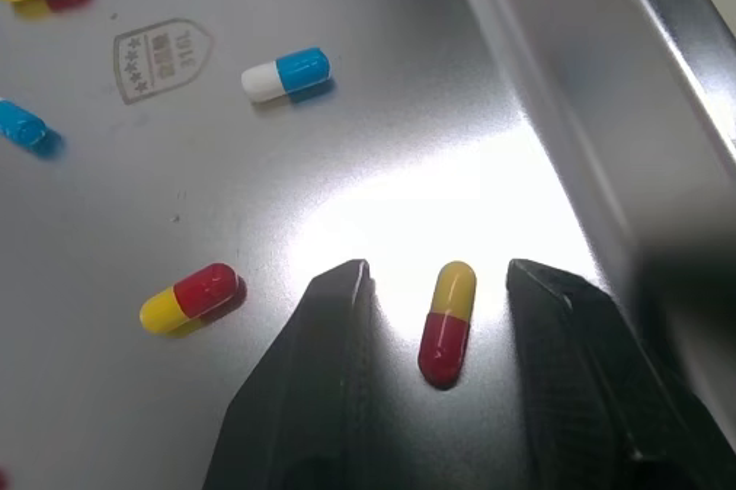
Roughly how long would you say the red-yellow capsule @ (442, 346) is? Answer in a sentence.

Judging from the image, the red-yellow capsule @ (442, 346) is about 2.2 cm long.

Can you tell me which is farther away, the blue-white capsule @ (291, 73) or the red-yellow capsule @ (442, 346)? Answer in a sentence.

Checking the blue-white capsule @ (291, 73) against the red-yellow capsule @ (442, 346), the farther from the camera turns out to be the blue-white capsule.

